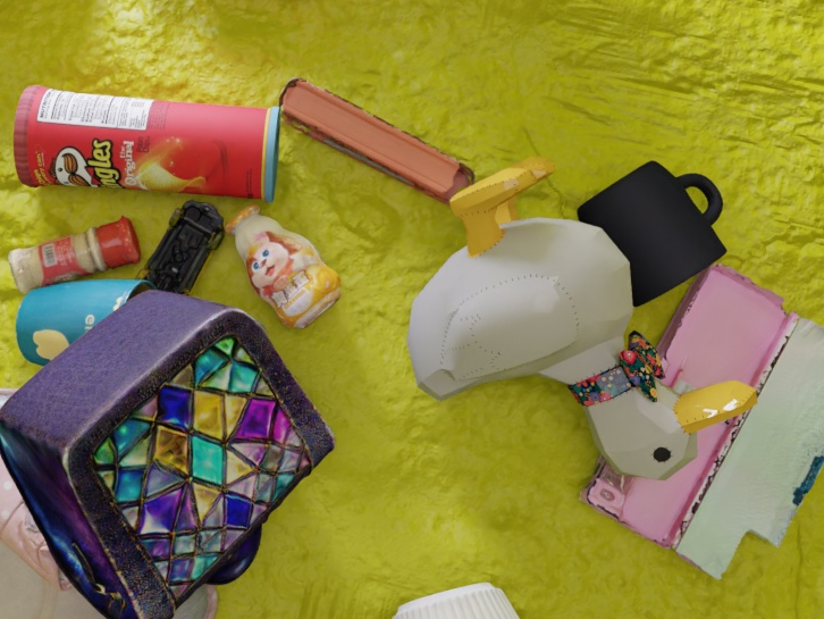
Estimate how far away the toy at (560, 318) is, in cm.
81.6
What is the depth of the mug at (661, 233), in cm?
85.9
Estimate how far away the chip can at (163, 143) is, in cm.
88.3
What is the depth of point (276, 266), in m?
0.844
